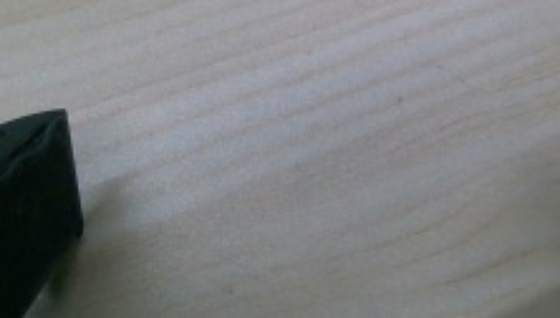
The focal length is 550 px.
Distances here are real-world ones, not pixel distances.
- Please compute the straight-line distance between the point at (533, 137) and the point at (220, 215).
- Approx. 0.060 m
- Could you work out the distance between the point at (513, 233) and the point at (475, 170)?
- Approx. 0.013 m
- Looking at this photo, what's the depth of the point at (513, 233)?
- Approx. 0.096 m
- Report the point-to-point distance between the point at (349, 253) and the point at (452, 273).
- Approx. 0.018 m
